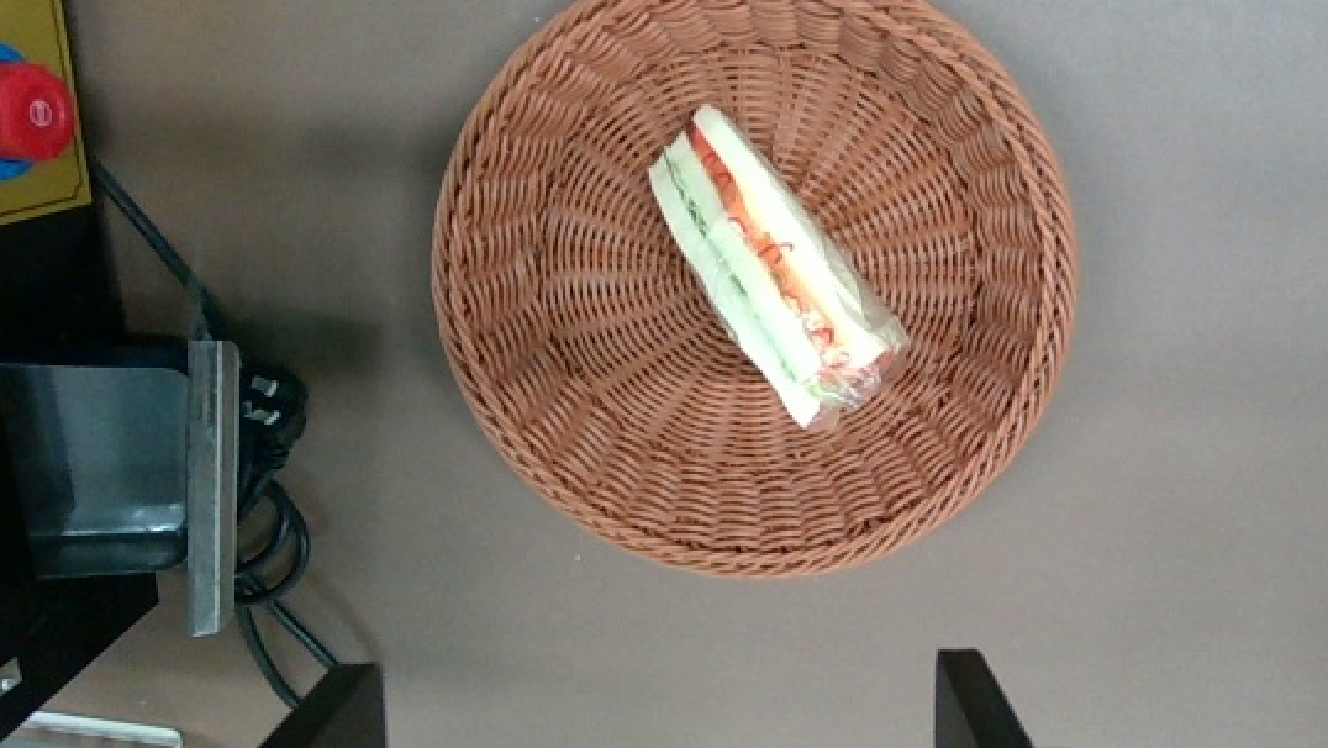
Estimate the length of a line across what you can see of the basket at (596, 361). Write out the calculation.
Real span ~ 28.8 cm
Edges: (433, 265), (1074, 265)
Span in the image = 1074 - 433 = 641 px
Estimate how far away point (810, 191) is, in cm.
45.4
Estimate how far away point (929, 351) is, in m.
0.48
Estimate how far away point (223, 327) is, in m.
0.50
